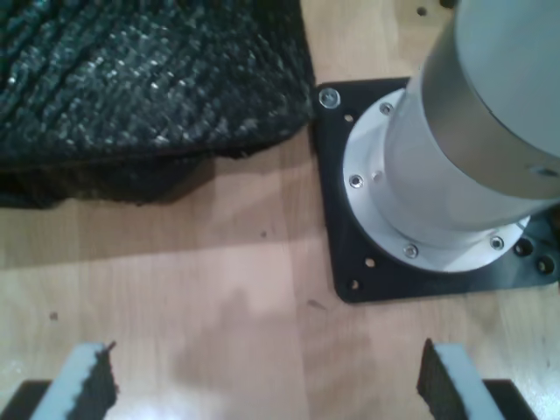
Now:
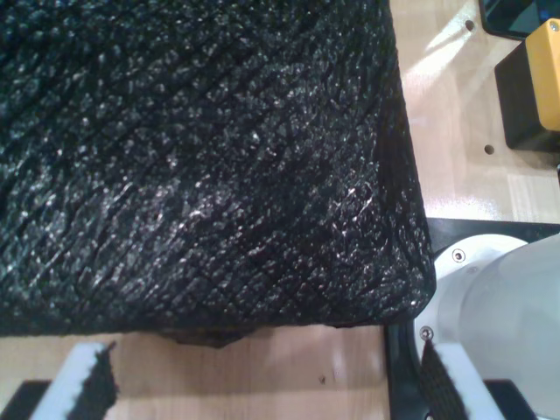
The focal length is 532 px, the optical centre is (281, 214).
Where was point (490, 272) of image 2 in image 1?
[409, 114]
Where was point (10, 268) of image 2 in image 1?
out of view
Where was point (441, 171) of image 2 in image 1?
[372, 37]
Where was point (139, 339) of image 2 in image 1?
[93, 210]
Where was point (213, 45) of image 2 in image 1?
out of view
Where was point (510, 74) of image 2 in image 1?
out of view
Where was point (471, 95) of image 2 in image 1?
out of view
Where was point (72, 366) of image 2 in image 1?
on the gripper
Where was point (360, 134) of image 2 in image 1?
out of view
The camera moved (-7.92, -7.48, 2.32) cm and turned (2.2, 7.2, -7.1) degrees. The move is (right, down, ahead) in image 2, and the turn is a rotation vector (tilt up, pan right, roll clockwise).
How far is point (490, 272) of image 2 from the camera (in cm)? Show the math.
Match in image 1: (409, 114)
Lens distortion: small
Corrected for the turn = (409, 114) rotated by (-2.2, -7.2, 7.1) degrees = (349, 149)
Shift in x = 349 - 490 = -141 px
Pixels from centre = 349 - 281 = 68 px
Depth = (focal length · move right - pixels from centre · move ahead) / shift = (532 · (-7.92) - 68 · 2.32) / (-141) = (-4213.44 - 157.76) / (-141) = -4371.2 / (-141) = 31.0 cm
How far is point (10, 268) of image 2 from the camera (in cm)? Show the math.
Match in image 1: out of view, so can't triangulate
Estimated depth ≈ 19.4 cm
